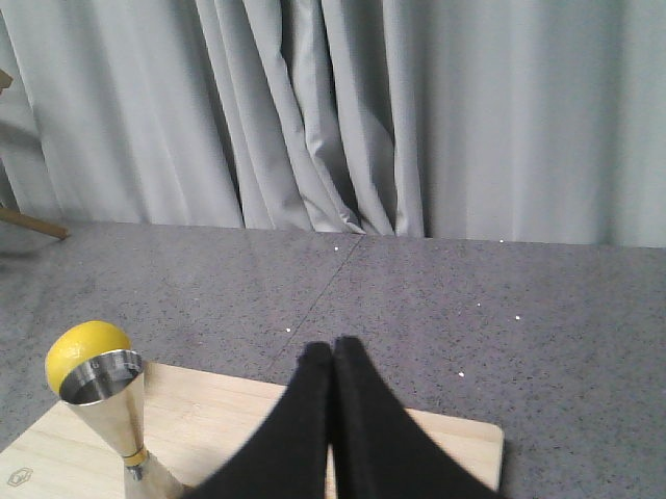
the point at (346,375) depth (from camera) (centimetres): 9
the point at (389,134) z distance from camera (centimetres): 66
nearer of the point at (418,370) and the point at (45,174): point at (418,370)
